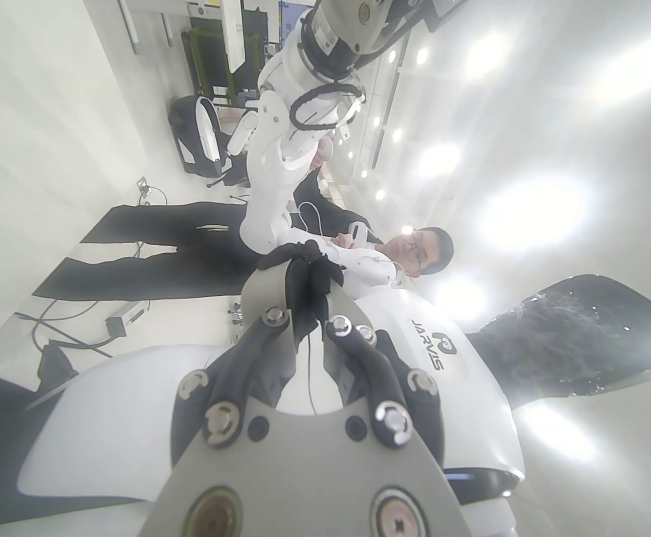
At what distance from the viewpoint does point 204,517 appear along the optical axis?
0.150 ft

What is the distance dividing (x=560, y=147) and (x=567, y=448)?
13.565ft

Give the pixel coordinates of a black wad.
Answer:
(306, 258)

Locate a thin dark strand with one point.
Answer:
(309, 359)

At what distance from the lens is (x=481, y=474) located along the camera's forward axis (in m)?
0.231

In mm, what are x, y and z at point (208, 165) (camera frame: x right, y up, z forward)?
(-1057, 1021, 2286)

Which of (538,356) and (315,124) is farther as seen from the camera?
(538,356)

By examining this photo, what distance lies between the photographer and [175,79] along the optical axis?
6.987 ft

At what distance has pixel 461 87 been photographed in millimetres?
4441

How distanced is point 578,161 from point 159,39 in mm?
5489

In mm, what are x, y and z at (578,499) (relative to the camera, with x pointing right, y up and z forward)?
(2558, -2243, 2182)

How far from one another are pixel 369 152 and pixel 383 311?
6970 millimetres

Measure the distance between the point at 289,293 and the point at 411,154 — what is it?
6372 millimetres

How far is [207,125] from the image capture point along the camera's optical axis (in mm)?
2110

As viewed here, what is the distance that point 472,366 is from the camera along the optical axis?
0.988ft

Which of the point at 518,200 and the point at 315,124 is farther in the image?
the point at 518,200

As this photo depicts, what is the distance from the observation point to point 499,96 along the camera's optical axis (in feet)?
13.748

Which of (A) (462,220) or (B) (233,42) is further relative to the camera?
(A) (462,220)

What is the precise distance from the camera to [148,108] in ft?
5.641
